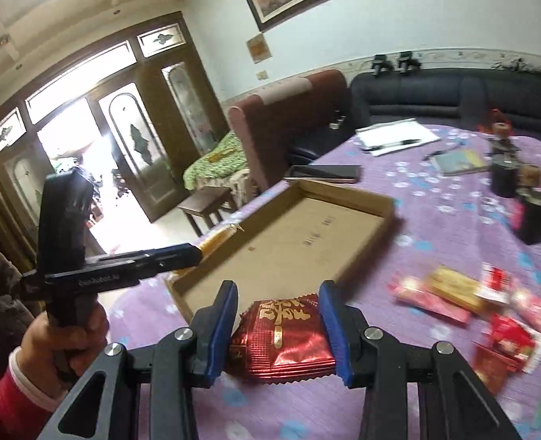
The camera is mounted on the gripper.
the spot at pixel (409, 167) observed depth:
43 cm
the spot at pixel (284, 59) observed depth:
201 cm
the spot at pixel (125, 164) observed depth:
265 cm
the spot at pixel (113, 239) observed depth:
296 cm
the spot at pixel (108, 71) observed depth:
213 cm
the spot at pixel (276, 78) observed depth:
224 cm
